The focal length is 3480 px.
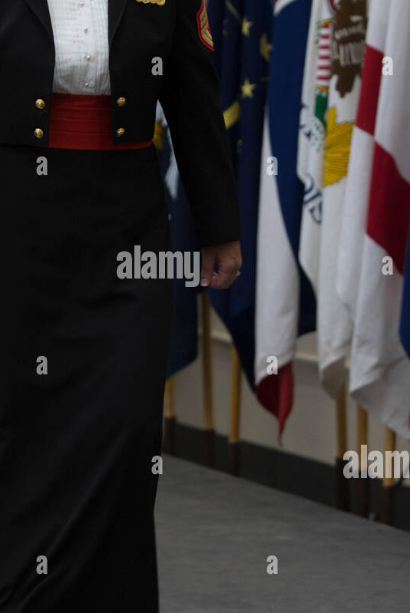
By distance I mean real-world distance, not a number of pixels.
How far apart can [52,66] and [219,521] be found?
4605 millimetres

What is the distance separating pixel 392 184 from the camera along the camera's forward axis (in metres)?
9.88

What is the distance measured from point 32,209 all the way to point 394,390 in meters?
4.14

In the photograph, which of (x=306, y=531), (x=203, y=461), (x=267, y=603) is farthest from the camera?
(x=203, y=461)

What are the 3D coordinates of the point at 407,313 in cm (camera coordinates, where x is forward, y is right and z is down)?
(964, 56, 2)

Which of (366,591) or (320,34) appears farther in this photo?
(320,34)

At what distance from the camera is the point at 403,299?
9.68 metres

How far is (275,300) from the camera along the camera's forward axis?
35.9 ft

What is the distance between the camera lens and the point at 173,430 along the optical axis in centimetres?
1275

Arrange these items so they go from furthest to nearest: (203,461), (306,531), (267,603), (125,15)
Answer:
(203,461)
(306,531)
(267,603)
(125,15)

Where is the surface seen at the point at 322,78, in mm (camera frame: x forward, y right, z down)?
(10508, 356, -689)

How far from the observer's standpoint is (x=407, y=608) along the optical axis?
27.6 feet

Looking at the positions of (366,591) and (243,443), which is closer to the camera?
(366,591)

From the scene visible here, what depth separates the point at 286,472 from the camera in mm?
12137

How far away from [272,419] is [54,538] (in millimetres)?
6447

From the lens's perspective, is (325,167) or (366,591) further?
(325,167)

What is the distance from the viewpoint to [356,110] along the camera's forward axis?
10.2 metres

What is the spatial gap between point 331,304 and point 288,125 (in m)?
0.74

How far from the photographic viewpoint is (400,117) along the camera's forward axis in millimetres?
9839

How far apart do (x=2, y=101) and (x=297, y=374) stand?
619 cm

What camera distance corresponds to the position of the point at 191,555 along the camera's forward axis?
946cm

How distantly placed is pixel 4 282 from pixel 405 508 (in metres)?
4.98

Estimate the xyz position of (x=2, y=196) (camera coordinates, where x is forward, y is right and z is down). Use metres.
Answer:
(6.06, -0.35, -0.19)
